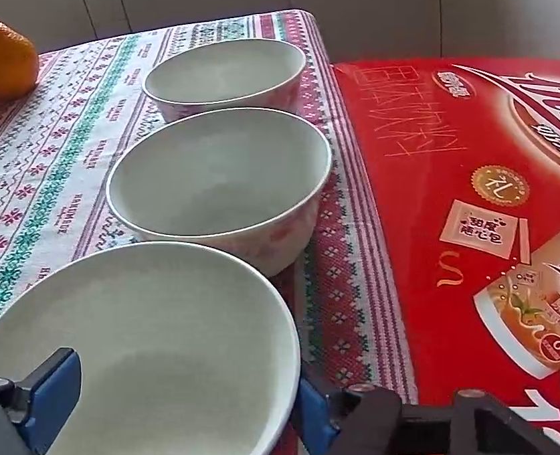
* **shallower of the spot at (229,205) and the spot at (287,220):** The spot at (287,220)
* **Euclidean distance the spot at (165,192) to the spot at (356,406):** 19.6 cm
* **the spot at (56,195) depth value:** 32.2 cm
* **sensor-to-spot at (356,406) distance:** 9.1 cm
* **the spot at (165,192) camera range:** 26.3 cm
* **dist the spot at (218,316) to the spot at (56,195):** 21.8 cm
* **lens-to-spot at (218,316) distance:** 15.9 cm
